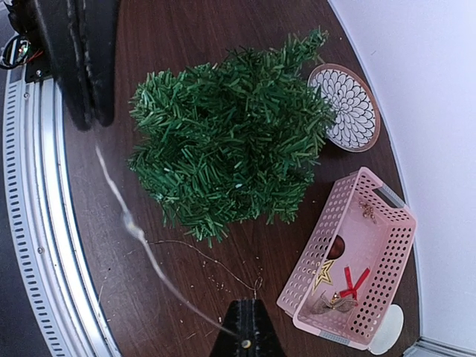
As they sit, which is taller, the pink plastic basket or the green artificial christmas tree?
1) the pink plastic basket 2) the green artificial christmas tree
2
